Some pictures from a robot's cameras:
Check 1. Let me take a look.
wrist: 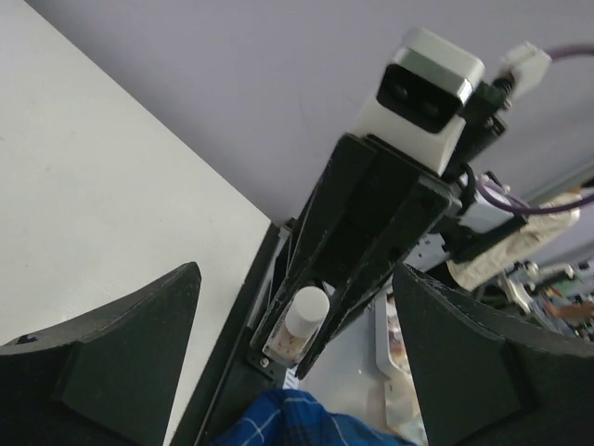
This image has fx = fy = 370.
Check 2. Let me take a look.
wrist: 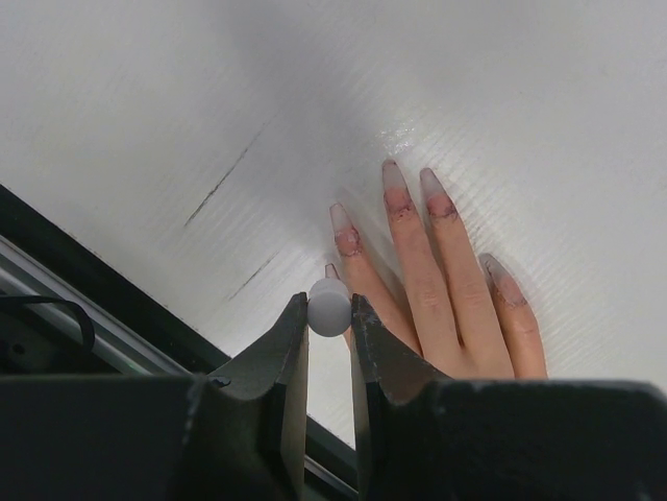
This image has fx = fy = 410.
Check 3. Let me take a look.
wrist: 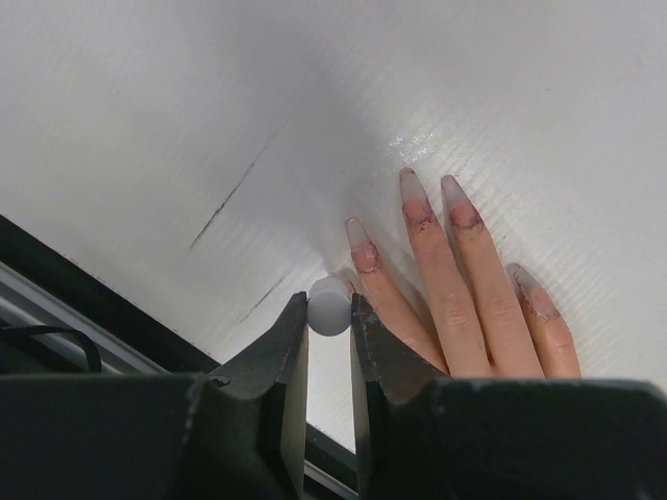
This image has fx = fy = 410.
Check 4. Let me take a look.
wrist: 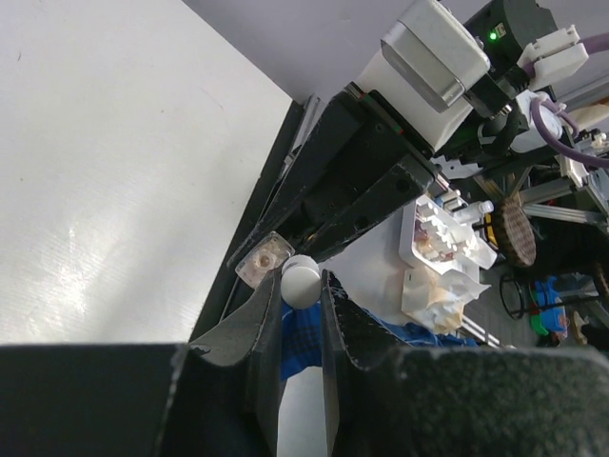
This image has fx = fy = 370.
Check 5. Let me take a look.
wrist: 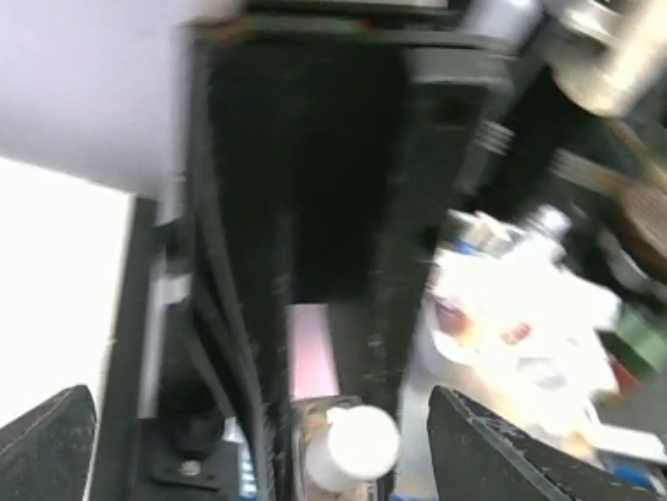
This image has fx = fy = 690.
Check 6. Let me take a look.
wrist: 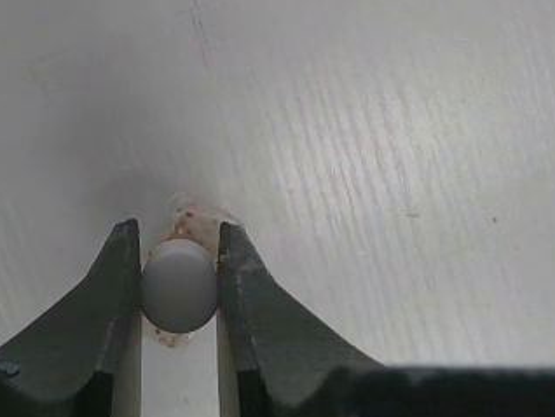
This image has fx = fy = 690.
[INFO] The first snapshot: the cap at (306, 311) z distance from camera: 15.7 centimetres
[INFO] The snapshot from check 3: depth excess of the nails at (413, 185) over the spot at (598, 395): 13.2 centimetres
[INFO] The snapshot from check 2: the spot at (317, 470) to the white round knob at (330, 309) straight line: 16.6 centimetres
